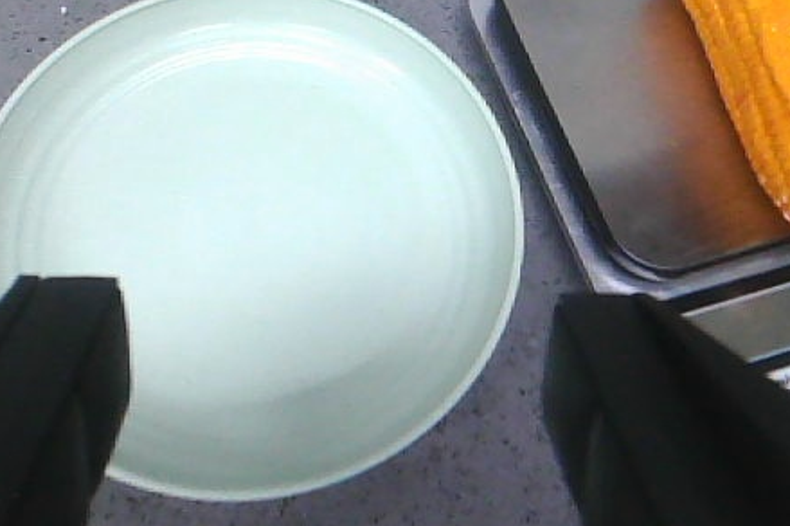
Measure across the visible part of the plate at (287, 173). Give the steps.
Real size ~ 19.6 cm
Edge pixels: (69, 40), (429, 428)
Size in pixels = sqrt((429 - 69)**2 + (428 - 40)**2) = 529 px
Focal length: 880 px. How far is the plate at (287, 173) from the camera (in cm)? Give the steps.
Distance from the camera = focal length * real size / size in pixels = 880 * 19.6 / 529 = 32.6 cm
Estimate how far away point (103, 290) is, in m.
0.105
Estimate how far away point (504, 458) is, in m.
0.302
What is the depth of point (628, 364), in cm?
9.6
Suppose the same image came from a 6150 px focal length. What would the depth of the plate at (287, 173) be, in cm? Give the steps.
Distance from the camera = focal length * real size / size in pixels = 6150 * 19.6 / 529 = 227.9 cm
